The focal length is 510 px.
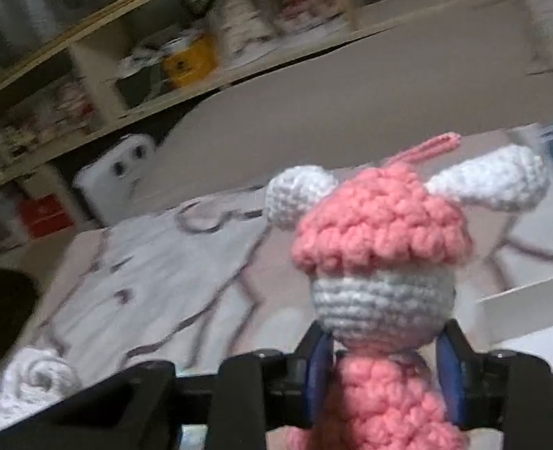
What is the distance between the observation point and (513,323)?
0.34 m

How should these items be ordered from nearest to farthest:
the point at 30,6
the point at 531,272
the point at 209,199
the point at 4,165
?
the point at 531,272 < the point at 209,199 < the point at 30,6 < the point at 4,165

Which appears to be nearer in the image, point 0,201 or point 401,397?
point 401,397

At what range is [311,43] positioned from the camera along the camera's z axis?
1124mm

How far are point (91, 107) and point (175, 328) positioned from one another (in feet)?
3.36

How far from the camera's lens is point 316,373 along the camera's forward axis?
10.9cm

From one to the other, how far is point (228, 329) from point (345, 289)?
0.42 m

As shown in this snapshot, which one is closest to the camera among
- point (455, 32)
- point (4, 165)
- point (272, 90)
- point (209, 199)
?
point (209, 199)

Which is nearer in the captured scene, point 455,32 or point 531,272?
point 531,272

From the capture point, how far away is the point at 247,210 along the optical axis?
2.228 ft

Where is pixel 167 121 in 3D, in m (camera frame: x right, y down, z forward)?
(-0.295, -0.267, 1.328)

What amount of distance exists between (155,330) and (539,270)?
0.41 meters

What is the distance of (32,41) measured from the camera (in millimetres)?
1589

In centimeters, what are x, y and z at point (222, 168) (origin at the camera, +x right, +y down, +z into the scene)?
(-9.0, -9.2, 84.9)

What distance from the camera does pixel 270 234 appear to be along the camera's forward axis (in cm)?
61.8

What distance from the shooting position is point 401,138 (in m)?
0.69

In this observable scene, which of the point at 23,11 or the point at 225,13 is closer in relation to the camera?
the point at 225,13

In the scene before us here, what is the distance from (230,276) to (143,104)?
0.91 meters

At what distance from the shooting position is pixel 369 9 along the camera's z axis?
3.906 ft

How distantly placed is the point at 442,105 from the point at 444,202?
0.67 meters

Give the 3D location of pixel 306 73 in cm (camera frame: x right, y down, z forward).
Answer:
(5.6, -31.4, 104.3)

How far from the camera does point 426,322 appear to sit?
0.11 m

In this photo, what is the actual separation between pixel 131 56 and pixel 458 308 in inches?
49.37
